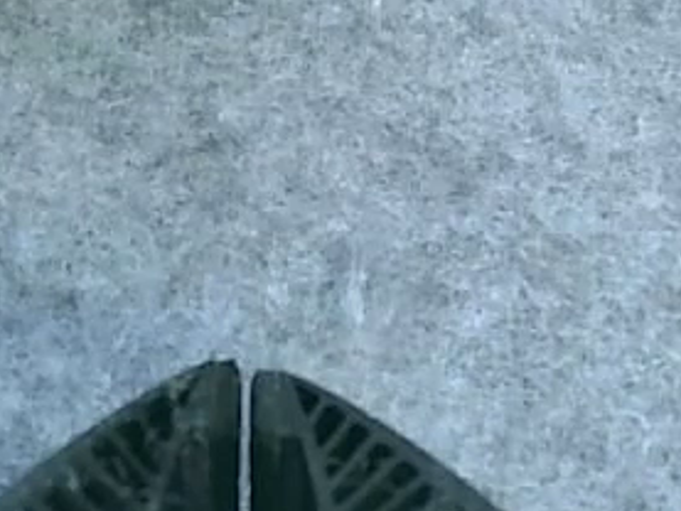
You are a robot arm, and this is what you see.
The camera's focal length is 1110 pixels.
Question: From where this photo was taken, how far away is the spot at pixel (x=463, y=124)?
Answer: Looks like 17.5 centimetres.

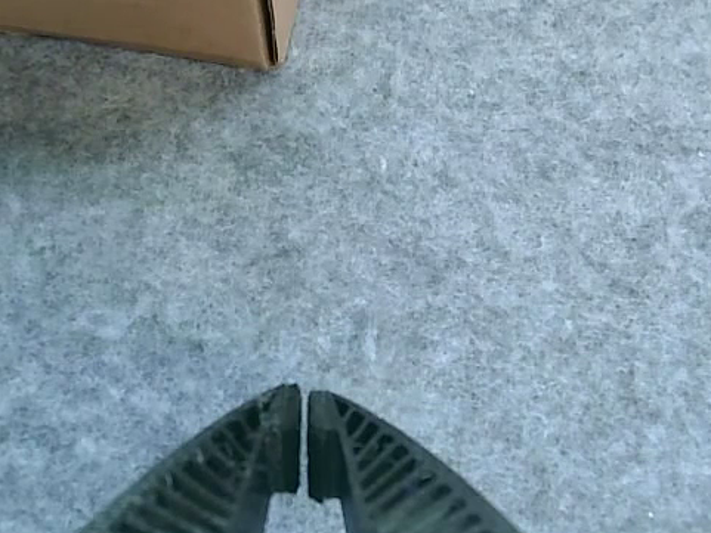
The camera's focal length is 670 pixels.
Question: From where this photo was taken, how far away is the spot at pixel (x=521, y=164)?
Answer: Looks like 18.4 centimetres.

